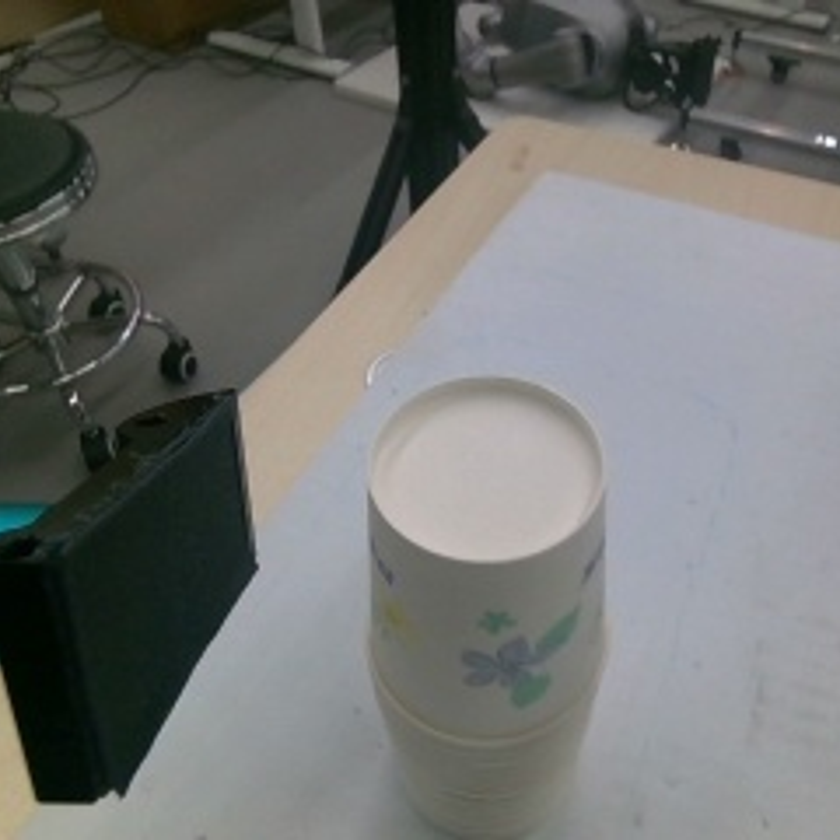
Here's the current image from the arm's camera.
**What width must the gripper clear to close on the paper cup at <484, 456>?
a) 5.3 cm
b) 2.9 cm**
a) 5.3 cm

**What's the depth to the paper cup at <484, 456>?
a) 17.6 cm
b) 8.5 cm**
a) 17.6 cm

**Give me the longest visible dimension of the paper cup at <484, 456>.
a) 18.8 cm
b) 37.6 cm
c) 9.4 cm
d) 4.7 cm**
c) 9.4 cm

